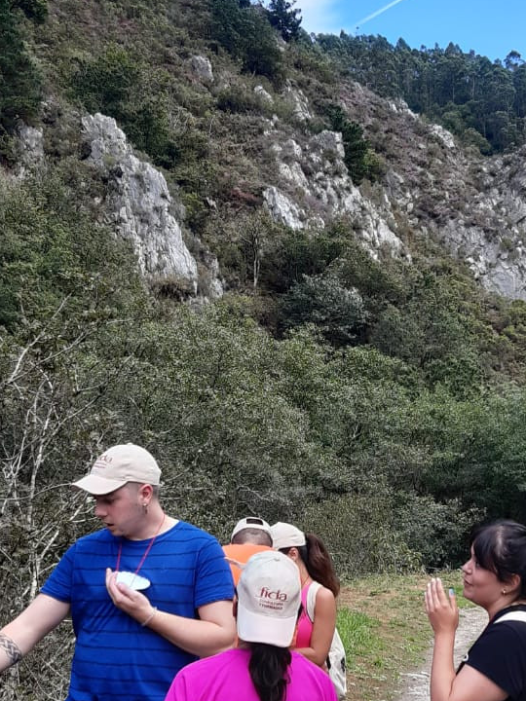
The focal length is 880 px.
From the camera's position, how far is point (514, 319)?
6193 centimetres

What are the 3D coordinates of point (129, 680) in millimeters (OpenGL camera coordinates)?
(-433, -1074, -2834)

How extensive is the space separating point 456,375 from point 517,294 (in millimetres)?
31796

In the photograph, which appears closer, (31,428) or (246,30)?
(31,428)

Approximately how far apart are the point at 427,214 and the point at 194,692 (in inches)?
3001

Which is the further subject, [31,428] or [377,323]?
[377,323]

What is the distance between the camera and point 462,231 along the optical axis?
7531 cm

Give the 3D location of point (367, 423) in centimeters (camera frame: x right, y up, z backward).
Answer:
(328, -227, -2702)

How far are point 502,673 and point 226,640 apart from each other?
0.88m

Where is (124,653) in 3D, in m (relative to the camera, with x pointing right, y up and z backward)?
(-0.45, -1.00, -2.86)

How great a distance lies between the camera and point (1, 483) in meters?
5.75

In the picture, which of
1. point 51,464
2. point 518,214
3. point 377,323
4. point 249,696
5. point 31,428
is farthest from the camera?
point 518,214

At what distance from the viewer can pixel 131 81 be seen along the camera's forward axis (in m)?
54.8

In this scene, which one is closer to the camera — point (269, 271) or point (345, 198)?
point (269, 271)

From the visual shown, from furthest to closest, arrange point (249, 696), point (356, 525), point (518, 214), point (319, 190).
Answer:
point (518, 214)
point (319, 190)
point (356, 525)
point (249, 696)

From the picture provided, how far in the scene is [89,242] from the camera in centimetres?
3536

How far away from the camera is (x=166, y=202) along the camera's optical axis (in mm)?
47207

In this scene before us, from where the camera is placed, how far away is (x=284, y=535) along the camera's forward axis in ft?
13.9

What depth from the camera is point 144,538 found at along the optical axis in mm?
3008

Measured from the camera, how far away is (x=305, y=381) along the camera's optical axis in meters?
26.4

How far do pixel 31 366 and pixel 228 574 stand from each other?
4.57 m

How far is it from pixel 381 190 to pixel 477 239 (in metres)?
9.65

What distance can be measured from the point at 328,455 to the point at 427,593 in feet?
62.2
